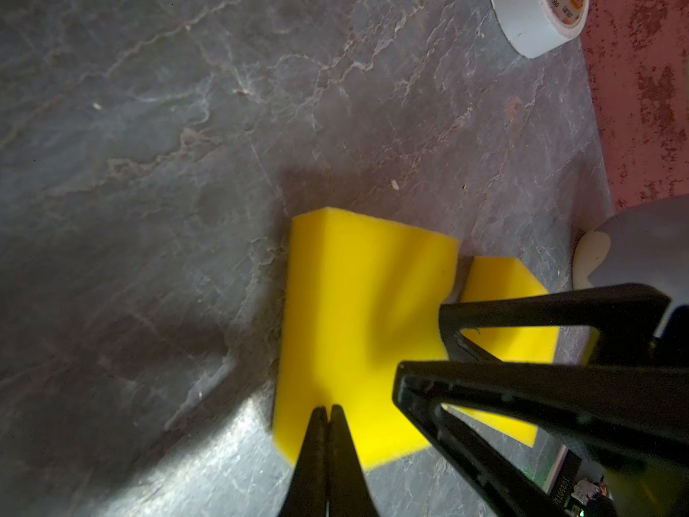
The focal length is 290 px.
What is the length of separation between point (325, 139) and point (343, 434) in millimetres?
106

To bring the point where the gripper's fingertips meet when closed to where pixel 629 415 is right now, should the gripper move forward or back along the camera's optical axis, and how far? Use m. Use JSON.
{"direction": "back", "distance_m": 0.032}

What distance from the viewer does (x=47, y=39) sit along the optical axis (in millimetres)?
76

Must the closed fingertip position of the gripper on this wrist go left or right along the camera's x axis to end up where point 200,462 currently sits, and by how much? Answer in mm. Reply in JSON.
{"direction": "left", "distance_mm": 45}

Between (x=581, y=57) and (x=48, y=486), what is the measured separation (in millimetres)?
429

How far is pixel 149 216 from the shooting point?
9.1 cm

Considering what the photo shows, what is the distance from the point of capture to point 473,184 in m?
0.189

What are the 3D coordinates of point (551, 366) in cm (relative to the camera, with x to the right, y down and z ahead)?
(5.3, 2.6, 7.8)

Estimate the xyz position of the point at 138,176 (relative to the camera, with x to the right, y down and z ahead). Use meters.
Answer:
(-0.066, -0.024, 0.089)

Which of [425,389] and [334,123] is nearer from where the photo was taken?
[425,389]

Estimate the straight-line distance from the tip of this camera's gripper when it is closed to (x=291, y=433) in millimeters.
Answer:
16

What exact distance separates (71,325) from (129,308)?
1.5 centimetres

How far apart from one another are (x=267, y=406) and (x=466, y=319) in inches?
3.50

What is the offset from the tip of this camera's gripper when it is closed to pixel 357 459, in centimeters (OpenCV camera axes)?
(0.9, -0.4, -2.2)

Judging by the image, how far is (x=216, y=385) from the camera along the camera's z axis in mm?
104

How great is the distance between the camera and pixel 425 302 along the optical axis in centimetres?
12.2

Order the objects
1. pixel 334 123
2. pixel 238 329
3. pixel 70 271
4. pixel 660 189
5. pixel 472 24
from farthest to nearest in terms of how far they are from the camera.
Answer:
pixel 660 189 → pixel 472 24 → pixel 334 123 → pixel 238 329 → pixel 70 271

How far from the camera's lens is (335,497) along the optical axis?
6.2cm

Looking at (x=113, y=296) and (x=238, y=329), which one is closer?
(x=113, y=296)

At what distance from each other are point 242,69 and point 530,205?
0.219 meters

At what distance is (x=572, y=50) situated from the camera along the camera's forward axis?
0.266 meters

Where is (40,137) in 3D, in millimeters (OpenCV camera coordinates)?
(-85, -32, 76)

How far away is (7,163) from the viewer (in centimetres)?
7.2

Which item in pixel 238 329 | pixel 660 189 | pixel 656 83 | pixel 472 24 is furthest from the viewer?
pixel 660 189

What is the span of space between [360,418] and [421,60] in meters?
0.167

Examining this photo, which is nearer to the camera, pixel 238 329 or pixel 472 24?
pixel 238 329

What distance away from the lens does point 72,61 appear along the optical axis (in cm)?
7.9
